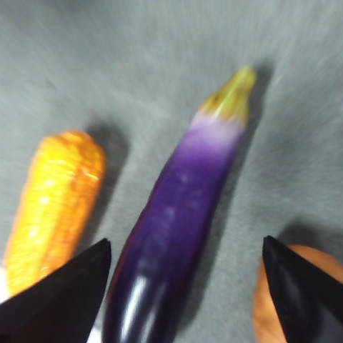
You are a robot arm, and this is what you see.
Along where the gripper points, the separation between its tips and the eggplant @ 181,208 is 6 cm.
